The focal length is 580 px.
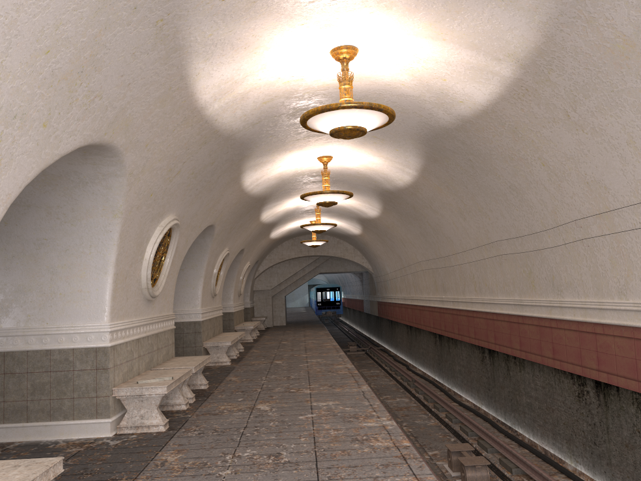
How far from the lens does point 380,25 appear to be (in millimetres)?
5572

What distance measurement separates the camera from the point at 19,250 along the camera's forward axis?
636cm

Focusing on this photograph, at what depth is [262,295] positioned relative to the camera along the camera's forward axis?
1046 inches

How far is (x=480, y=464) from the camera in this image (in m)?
7.41

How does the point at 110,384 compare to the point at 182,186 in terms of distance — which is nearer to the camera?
the point at 110,384

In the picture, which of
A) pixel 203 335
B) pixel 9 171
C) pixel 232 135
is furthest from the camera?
pixel 203 335

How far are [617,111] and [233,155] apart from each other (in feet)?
17.2

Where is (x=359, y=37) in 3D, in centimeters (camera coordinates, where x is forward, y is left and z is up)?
(583, -39, 205)

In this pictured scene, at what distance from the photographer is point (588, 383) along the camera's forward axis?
23.6 feet

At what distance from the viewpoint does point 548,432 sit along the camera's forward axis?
27.8 feet

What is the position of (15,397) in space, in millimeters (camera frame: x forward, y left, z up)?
(6331, 3341, -1722)

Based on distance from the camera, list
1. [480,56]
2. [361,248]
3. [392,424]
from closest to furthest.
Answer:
[480,56] < [392,424] < [361,248]

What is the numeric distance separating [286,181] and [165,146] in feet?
20.5

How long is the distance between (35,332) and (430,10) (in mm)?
5296

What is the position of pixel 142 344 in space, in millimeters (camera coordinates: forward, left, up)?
(7741, 2386, -1391)

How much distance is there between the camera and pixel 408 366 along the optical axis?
59.4ft

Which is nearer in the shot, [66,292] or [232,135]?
[66,292]

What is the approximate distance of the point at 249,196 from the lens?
469 inches

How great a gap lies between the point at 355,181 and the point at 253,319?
42.8 ft

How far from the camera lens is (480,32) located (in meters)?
5.31

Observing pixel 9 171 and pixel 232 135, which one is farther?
pixel 232 135

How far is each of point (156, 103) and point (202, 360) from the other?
478 centimetres

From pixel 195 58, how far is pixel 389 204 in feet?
30.4
